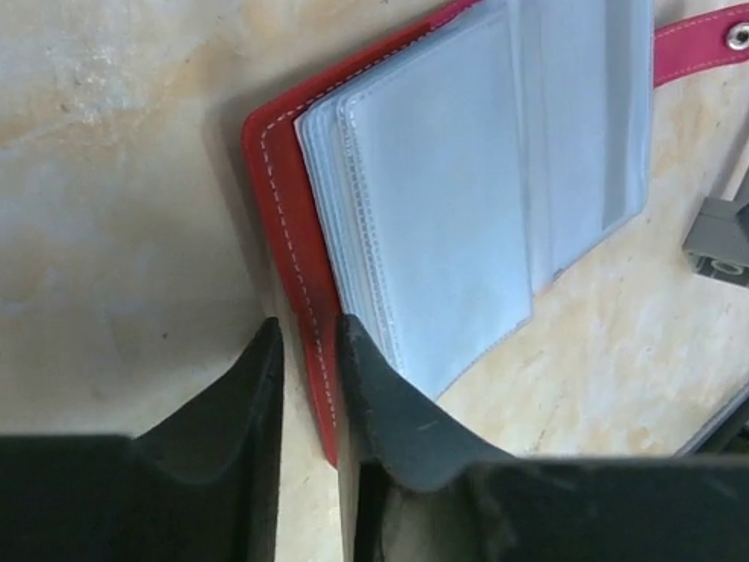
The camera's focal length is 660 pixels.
> whats the distance gripper tips -> the red cover seen at (693, 51)
Use a full sentence.
The separation between the fingertips and the red cover seen at (693, 51) measures 18.4 centimeters.
